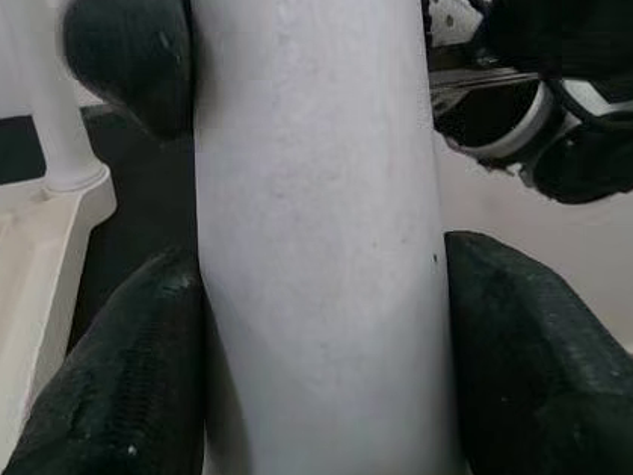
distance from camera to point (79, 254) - 42 cm
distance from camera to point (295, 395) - 8 cm
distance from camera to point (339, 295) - 8 cm
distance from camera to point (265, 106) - 8 cm
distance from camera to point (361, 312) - 8 cm
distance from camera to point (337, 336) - 8 cm
